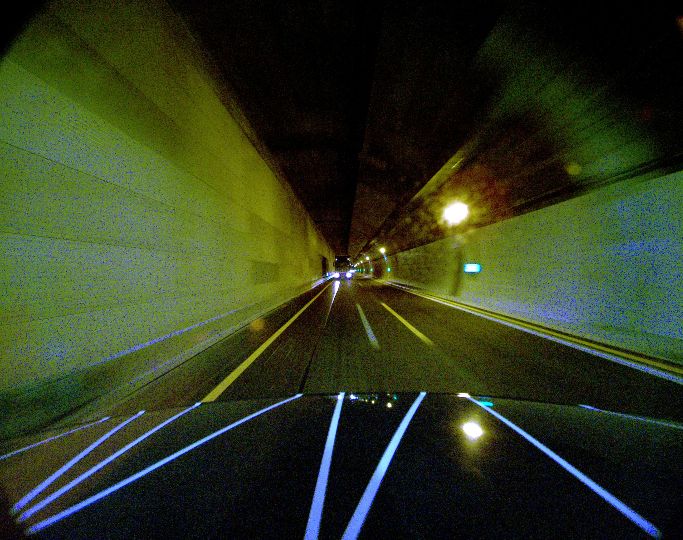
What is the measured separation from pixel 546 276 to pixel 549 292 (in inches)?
17.3

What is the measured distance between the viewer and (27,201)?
288cm

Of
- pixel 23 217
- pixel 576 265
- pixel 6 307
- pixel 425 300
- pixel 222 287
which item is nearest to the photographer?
pixel 6 307

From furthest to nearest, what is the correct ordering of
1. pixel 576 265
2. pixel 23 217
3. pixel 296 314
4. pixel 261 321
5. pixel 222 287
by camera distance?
pixel 296 314 > pixel 261 321 > pixel 222 287 > pixel 576 265 > pixel 23 217

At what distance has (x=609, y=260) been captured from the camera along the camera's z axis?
5129 mm

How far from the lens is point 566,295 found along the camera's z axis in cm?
603

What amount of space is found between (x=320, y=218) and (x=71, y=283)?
90.3ft

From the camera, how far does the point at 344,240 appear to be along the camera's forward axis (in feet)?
170

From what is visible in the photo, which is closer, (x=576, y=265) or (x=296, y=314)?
(x=576, y=265)

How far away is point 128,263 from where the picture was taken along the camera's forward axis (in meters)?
4.17

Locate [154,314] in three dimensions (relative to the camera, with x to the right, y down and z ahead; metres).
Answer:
(-3.66, 0.80, 4.67)

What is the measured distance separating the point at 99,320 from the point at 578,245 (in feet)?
31.7

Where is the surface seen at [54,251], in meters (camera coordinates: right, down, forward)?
(-3.74, -0.28, 3.11)

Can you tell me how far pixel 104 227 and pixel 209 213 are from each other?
3.15 meters

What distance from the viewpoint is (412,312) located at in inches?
361

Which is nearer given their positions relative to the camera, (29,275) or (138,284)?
(29,275)

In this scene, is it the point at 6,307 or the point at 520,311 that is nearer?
the point at 6,307

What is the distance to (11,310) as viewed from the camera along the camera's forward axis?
2677mm

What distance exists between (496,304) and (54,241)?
10.8 m

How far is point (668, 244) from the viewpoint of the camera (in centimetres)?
452

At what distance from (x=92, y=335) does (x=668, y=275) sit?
9926 millimetres

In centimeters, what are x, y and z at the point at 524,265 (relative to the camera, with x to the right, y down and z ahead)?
(569, -21, 751)

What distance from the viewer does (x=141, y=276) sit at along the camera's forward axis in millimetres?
4416
